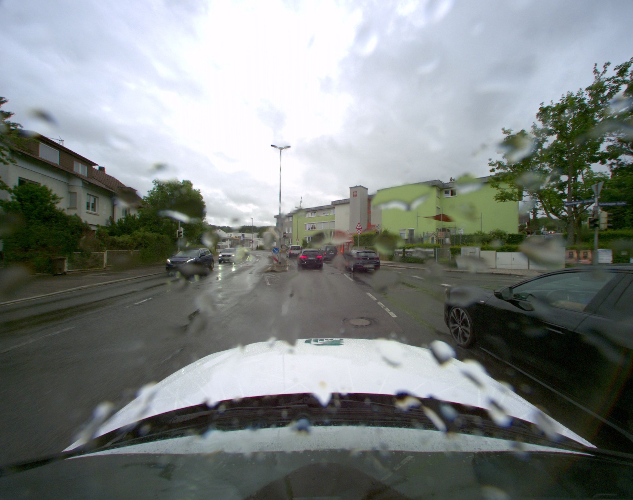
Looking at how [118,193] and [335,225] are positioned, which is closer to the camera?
[118,193]

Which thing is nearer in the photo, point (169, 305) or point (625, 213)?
point (169, 305)

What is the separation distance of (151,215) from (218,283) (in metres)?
18.2

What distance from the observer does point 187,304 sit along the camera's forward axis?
655cm

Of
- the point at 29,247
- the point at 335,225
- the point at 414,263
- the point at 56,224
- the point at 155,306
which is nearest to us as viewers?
the point at 155,306

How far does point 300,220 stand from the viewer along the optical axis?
60763 millimetres

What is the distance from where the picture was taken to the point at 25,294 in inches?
316

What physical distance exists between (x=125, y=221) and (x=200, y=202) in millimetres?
6857

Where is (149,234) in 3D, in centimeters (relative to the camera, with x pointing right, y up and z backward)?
(-1432, 112, -1974)

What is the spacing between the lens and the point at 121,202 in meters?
23.2

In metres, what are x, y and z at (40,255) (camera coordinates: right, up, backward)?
(-14.20, -0.36, -12.01)

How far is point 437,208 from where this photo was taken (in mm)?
35084

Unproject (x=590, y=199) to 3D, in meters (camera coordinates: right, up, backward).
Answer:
(13.38, 2.40, -11.75)

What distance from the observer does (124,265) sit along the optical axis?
653 inches

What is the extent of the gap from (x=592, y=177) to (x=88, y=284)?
26018 mm

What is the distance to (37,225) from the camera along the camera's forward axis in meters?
11.9

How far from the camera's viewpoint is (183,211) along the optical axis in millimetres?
23038

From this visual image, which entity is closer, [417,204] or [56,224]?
[56,224]

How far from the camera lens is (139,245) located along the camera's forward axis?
18.7 m

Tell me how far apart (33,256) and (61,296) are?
267 inches

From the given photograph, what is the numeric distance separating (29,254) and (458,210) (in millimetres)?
42602

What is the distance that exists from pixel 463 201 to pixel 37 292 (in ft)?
137

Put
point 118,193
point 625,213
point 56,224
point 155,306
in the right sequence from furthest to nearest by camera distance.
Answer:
point 625,213, point 118,193, point 56,224, point 155,306
